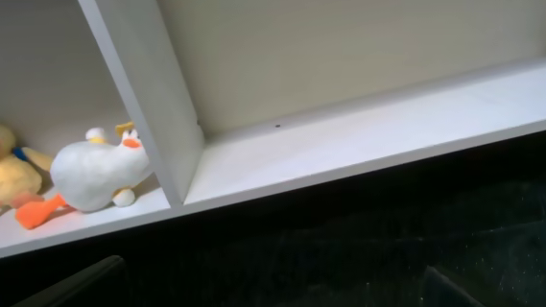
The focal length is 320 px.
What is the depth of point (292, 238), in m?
0.374
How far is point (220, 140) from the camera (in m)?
0.461
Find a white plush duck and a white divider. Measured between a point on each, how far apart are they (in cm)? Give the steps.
White plush duck: at (100, 169), depth ~ 32.1 cm
White divider: at (123, 15), depth ~ 27.7 cm
Offset across the image ~ 14.4 cm
Depth offset = 32.1 - 27.7 = 4.4 cm
Total distance = sqrt(offset across the image**2 + depth offset**2) = sqrt(14.4**2 + 4.4**2) = 15.1 cm
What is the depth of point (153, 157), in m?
0.292
